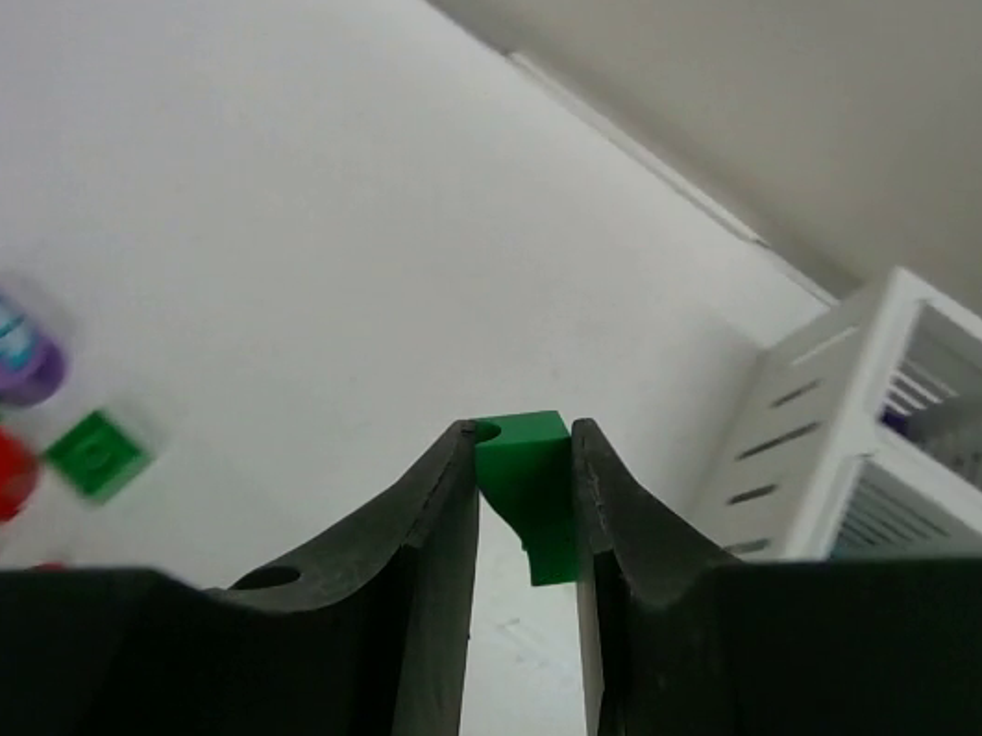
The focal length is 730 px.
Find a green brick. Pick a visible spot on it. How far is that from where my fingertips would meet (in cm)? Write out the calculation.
Where the fingertips would meet: pixel (527, 436), depth ≈ 14.9 cm
Green brick: pixel (95, 455), depth ≈ 33.7 cm
Forward = object depth − fingertip depth = 33.7 − 14.9 = 18.8 cm
Right of the fingertips ≈ -20.8 cm
Down from the fingertips ≈ 3.4 cm
Total distance = √(forward² + right² + down²) = √(18.8² + (-20.8)² + 3.4²) = 28.2 cm
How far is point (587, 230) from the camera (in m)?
0.47
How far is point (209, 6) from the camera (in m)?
0.46
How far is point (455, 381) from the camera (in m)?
0.41
